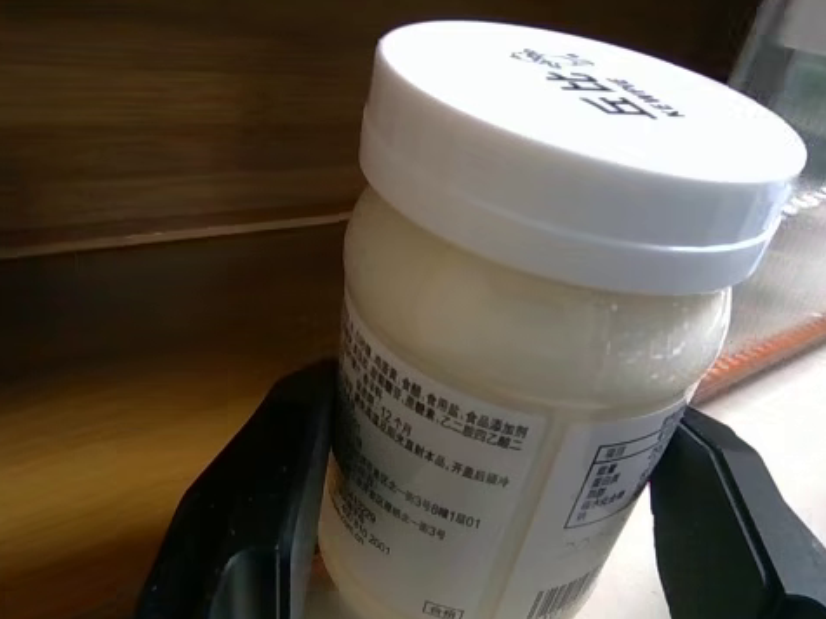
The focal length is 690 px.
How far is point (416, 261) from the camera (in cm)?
7.4
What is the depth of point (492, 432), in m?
0.08
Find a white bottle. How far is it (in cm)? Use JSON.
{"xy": [572, 197], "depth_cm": 6.3}
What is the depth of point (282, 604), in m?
0.07
